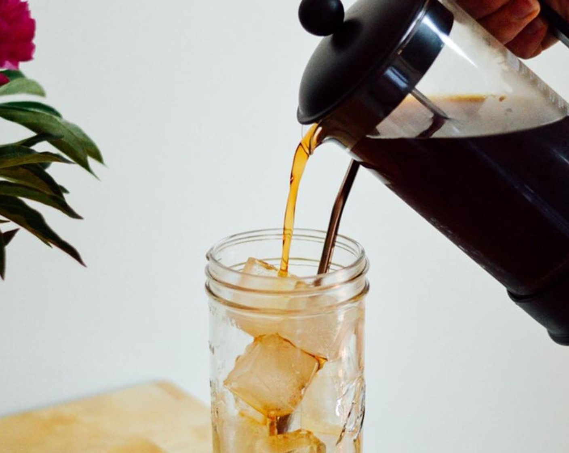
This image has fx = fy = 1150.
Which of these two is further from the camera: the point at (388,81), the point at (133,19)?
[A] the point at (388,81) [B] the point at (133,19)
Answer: B
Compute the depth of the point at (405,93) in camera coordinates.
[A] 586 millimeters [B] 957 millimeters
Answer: A
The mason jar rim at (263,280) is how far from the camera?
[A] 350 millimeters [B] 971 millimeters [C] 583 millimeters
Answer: C
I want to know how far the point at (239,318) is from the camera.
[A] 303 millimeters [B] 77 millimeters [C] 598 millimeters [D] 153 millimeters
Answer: C
